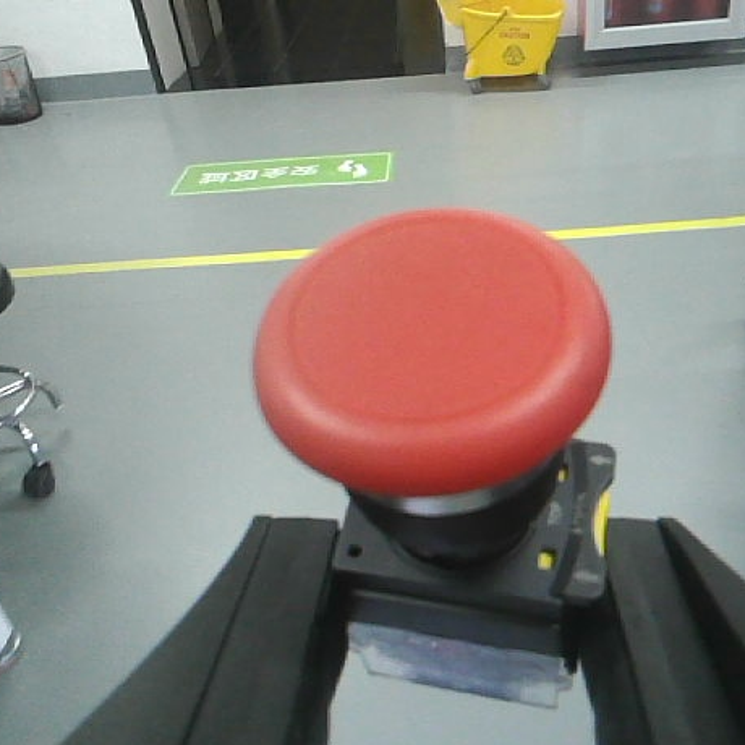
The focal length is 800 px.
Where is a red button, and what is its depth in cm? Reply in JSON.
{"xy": [434, 350], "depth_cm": 8.8}
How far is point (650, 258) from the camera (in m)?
2.231
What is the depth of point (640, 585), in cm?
10.0
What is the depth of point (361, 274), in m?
0.098
